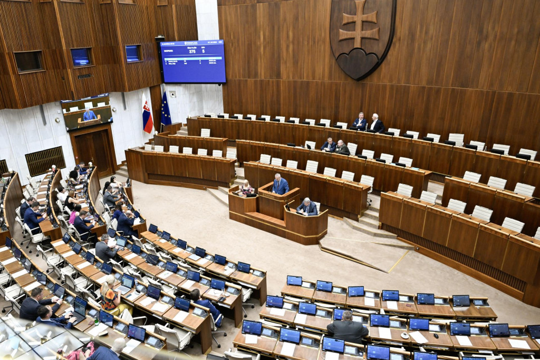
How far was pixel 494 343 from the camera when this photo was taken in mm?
4723

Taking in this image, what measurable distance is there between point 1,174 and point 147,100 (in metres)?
5.89

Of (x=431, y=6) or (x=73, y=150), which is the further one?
(x=73, y=150)

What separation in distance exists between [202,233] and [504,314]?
6536 millimetres

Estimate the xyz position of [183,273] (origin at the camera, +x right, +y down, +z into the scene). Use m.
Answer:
(-1.53, 1.66, 6.45)

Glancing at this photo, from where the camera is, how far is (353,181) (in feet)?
30.7

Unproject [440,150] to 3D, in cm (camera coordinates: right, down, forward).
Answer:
(444, -76, 943)

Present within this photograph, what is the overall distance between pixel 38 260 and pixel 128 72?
25.4ft

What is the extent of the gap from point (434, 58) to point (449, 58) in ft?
1.32

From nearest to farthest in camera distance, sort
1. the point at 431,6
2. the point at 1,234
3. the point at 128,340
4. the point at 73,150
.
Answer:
the point at 128,340, the point at 1,234, the point at 431,6, the point at 73,150

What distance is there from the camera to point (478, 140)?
32.9 feet

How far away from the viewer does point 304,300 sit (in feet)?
19.4

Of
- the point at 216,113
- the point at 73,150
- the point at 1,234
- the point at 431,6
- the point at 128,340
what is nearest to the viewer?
the point at 128,340

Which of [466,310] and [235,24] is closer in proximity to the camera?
[466,310]

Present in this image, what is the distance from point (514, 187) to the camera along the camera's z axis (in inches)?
325

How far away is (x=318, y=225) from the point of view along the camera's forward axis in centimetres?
850

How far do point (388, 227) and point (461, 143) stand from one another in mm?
3536

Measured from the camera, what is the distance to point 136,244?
7.69m

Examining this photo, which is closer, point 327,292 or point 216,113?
point 327,292

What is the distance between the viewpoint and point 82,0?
1181 cm

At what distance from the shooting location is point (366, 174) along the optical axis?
9.85 meters

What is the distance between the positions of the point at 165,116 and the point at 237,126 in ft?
12.6

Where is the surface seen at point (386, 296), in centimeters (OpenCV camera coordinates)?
(184, 185, 573)
